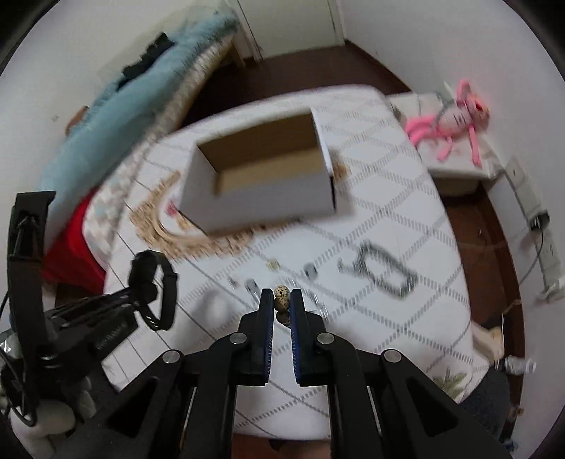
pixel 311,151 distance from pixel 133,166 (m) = 0.475
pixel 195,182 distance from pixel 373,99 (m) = 0.354
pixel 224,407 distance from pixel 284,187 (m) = 0.193
